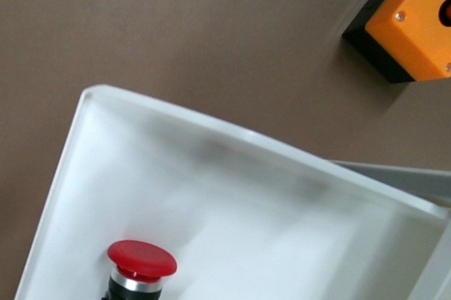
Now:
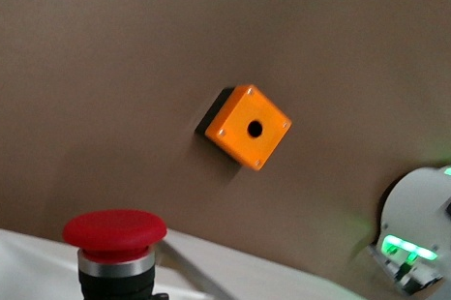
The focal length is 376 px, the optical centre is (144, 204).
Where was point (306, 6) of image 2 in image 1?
out of view
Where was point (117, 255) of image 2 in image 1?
moved
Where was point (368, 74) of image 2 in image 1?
out of view
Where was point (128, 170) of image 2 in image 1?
[249, 87]
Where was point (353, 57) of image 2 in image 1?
out of view
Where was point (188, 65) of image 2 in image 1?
out of view
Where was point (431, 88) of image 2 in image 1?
out of view
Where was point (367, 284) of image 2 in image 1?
out of view
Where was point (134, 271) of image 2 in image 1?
moved
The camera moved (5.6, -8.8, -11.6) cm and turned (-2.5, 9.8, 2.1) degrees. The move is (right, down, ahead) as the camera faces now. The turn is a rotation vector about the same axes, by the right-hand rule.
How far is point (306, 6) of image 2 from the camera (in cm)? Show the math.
In image 1: out of view, so can't triangulate
Estimated depth ≈ 49.1 cm
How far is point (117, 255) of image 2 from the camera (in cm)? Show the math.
In image 1: it moved, so can't triangulate
Estimated depth ≈ 12.9 cm
